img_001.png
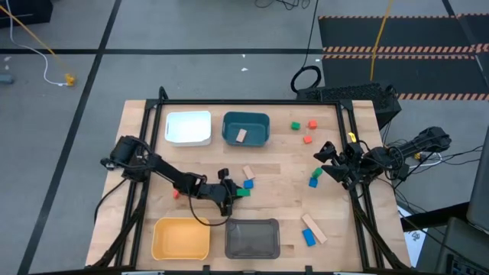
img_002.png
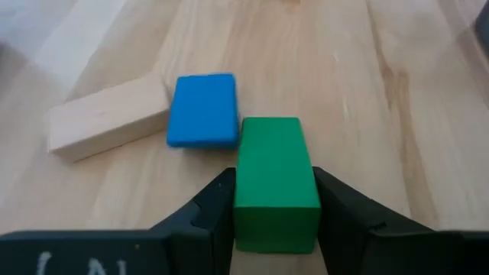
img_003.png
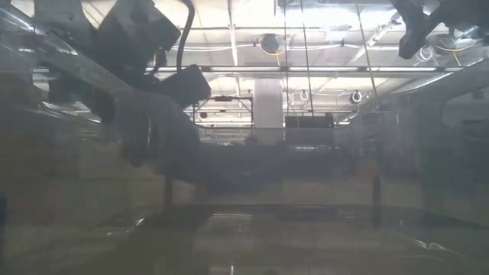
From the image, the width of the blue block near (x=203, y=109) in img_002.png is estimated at 3.1 cm.
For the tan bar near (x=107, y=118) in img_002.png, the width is 3.1 cm.
